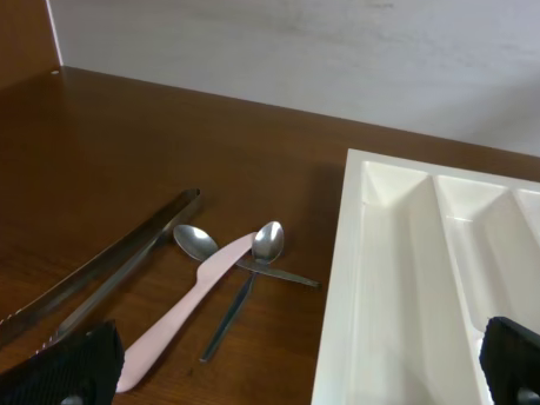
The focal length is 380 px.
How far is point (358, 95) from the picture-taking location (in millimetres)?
577

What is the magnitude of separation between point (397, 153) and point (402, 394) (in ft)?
1.147

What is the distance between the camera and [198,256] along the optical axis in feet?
1.086

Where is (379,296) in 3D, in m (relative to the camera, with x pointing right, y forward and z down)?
(0.092, 0.314, 0.079)

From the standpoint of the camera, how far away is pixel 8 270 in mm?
316

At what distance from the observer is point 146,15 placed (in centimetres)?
60.2

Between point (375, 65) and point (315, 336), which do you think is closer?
point (315, 336)

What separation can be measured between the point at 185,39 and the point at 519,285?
0.558 m

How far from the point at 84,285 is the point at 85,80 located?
0.453 meters

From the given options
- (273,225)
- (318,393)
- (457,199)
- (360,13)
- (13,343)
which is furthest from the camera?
(360,13)

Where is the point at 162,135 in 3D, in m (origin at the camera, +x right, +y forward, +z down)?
(-0.138, 0.512, -0.087)

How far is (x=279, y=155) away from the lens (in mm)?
491

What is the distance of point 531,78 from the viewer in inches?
19.45

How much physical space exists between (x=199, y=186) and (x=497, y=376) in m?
0.369

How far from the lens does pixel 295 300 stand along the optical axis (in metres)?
0.304

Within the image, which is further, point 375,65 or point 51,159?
point 375,65

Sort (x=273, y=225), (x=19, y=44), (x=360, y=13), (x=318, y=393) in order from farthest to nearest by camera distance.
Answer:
(x=19, y=44) > (x=360, y=13) > (x=273, y=225) > (x=318, y=393)

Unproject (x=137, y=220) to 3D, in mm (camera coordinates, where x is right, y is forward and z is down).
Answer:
(-124, 373, 17)

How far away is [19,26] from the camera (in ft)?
1.973

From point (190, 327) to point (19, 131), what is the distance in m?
0.375

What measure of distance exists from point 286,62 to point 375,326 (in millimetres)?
427

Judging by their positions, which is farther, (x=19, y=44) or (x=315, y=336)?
(x=19, y=44)

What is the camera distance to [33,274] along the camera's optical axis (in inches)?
12.36
